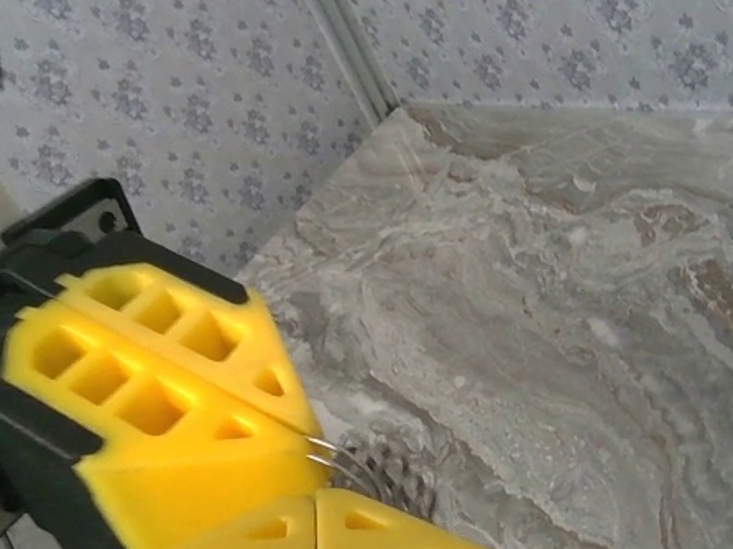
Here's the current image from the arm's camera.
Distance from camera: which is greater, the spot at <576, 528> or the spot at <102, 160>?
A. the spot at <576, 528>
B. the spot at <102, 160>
B. the spot at <102, 160>
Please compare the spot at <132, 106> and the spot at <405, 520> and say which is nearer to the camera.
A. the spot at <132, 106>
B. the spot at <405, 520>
B. the spot at <405, 520>
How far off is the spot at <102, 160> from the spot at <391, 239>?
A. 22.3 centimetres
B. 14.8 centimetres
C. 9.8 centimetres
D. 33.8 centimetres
D. 33.8 centimetres
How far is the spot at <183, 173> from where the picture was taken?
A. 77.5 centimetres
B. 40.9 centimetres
A. 77.5 centimetres
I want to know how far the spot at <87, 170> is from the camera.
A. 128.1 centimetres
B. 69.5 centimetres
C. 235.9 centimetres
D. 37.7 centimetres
B. 69.5 centimetres
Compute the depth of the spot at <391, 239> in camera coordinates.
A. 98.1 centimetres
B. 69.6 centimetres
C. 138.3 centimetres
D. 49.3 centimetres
B. 69.6 centimetres
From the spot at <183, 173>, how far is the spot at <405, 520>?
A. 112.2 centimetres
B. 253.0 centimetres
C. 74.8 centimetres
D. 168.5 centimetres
C. 74.8 centimetres
